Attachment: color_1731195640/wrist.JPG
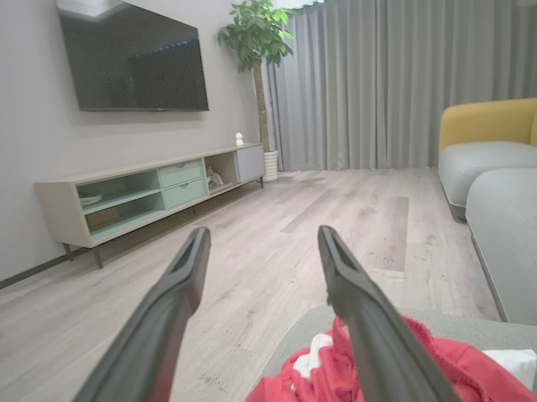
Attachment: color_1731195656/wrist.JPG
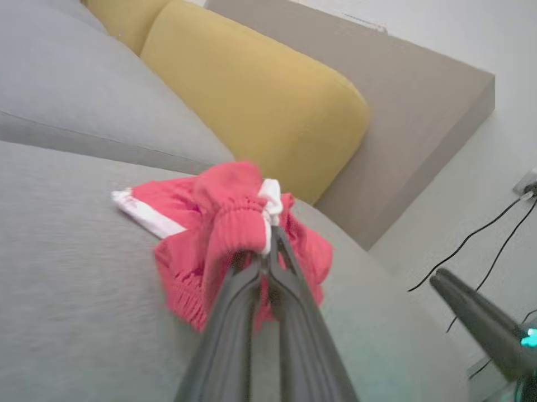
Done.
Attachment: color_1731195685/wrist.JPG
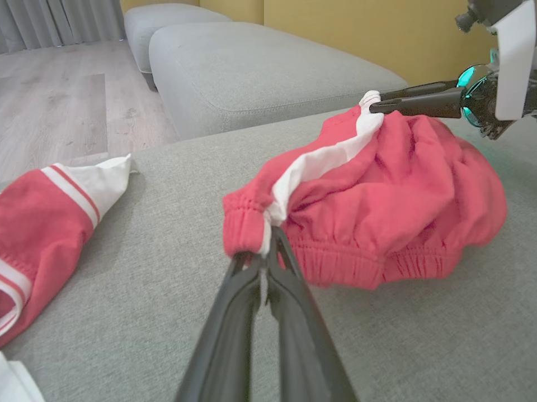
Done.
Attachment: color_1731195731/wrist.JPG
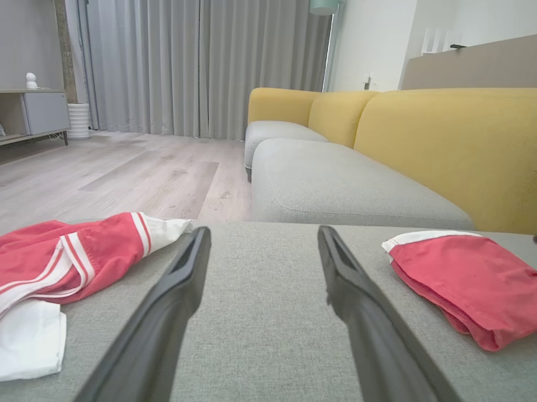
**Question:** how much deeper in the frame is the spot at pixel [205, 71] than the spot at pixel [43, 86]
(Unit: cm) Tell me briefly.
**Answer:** Looks like 79 cm.

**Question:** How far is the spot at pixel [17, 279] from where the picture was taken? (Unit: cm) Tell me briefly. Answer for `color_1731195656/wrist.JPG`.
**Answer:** Around 15 cm.

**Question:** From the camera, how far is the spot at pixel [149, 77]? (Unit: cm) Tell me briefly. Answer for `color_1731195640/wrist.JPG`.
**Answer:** About 201 cm from the camera.

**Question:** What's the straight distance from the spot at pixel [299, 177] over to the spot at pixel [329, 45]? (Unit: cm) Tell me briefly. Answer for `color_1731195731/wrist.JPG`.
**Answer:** Straight line: 314 cm.

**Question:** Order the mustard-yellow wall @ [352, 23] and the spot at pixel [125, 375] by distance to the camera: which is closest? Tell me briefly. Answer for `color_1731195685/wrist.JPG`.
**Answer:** The spot at pixel [125, 375] is closer.

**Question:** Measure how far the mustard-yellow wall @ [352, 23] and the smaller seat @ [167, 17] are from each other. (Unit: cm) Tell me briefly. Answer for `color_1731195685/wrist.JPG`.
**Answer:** Looks like 112 cm.

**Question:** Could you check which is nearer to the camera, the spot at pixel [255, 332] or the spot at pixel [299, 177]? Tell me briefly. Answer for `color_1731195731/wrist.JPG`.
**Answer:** That would be the spot at pixel [255, 332].

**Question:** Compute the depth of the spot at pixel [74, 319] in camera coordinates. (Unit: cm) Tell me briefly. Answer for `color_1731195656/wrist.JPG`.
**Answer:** Close to 15 cm.

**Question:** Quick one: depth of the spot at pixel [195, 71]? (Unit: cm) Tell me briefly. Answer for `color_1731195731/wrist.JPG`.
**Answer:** Looks like 335 cm.

